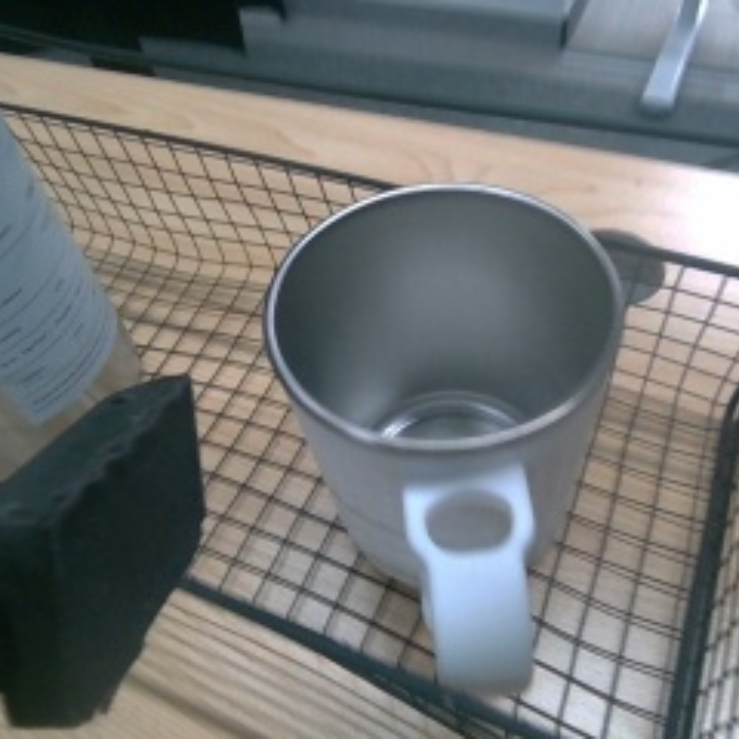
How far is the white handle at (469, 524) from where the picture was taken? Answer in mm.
Approximately 150 mm.
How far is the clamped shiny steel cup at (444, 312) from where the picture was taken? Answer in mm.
Approximately 221 mm.
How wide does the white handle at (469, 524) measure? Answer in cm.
2.0 cm wide.
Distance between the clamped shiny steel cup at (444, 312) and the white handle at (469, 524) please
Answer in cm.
Looks like 8.9 cm.
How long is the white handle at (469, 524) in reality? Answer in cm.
Maybe 4.3 cm.
